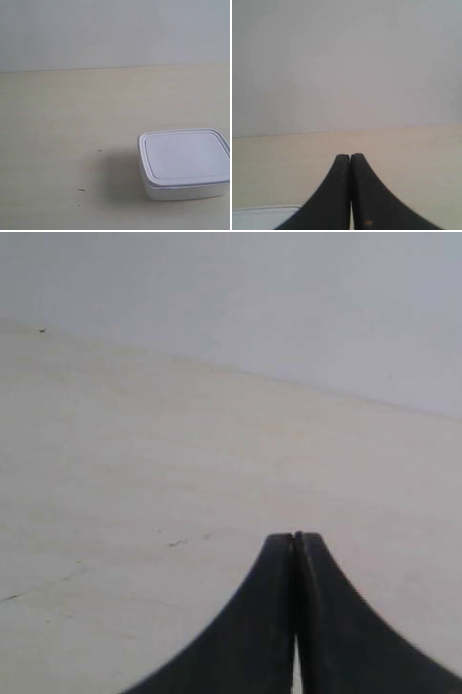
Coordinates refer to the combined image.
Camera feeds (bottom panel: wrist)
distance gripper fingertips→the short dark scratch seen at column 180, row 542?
The gap between the jaw tips and the short dark scratch seen at column 180, row 542 is about 10.7 inches.

